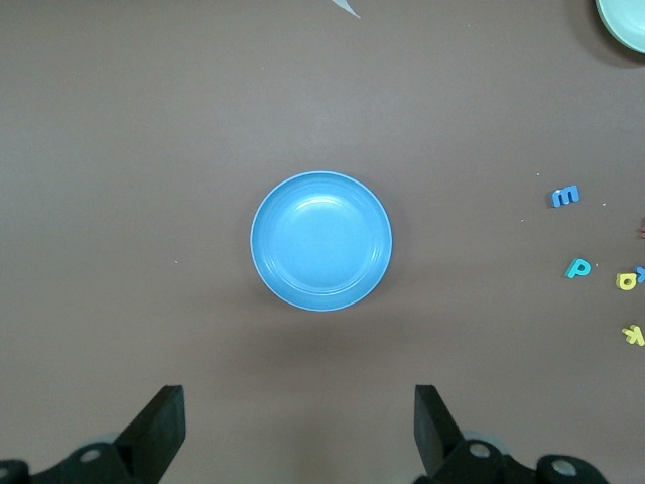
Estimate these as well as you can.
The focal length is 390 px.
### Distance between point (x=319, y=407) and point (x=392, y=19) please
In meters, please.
Best guess: 0.572 m.

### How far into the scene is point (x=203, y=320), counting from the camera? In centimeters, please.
Looks like 58.7 cm.

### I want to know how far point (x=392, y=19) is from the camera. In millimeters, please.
That's 523 mm.

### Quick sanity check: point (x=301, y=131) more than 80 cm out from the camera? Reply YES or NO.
NO

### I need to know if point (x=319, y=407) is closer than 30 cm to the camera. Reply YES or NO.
NO

